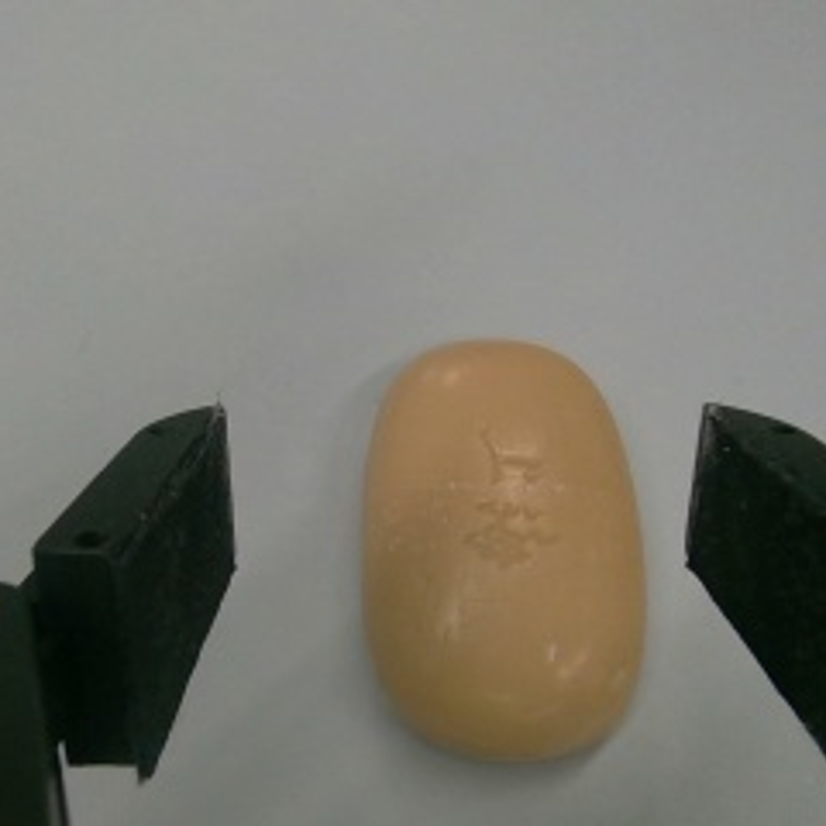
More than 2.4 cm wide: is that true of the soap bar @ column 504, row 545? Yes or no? Yes
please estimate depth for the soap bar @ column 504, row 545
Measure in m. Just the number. 0.147
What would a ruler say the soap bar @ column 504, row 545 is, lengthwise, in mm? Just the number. 88
